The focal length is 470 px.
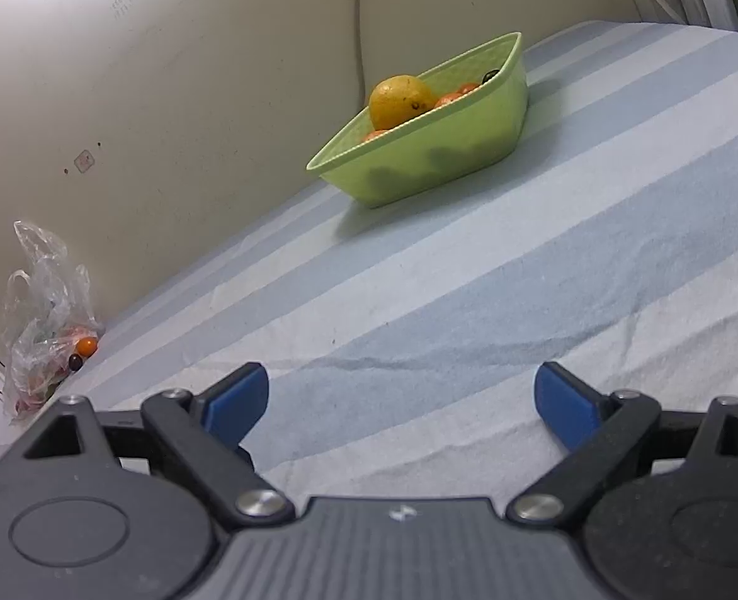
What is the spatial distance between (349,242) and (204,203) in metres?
0.35

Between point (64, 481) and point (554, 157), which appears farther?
point (554, 157)

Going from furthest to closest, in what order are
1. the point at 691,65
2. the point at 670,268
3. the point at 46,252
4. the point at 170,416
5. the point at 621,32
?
the point at 46,252, the point at 621,32, the point at 691,65, the point at 670,268, the point at 170,416

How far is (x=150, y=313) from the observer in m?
0.55

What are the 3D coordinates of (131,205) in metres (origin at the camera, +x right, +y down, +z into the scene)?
(-0.342, -0.127, 0.598)

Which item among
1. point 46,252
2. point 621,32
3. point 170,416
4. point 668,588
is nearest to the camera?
point 668,588

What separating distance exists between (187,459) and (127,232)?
652mm

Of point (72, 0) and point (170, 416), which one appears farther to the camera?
point (72, 0)

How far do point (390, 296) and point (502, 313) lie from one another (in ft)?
0.25

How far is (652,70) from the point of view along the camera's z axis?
25.9cm

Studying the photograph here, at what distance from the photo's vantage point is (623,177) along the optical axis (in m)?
0.20

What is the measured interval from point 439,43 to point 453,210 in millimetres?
327

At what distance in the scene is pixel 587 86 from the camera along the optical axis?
0.30 m

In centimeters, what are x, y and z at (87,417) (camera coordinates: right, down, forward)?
(-5.7, 2.5, 8.0)

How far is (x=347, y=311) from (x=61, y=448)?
0.20 metres

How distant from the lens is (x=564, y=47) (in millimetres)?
412

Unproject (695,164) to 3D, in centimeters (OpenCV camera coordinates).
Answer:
(15.3, -6.1, 17.4)

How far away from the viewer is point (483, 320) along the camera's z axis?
0.20 m

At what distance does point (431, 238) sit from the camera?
270 mm

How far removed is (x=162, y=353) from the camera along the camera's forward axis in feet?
1.33

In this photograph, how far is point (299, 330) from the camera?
0.28 metres

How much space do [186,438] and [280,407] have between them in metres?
0.16
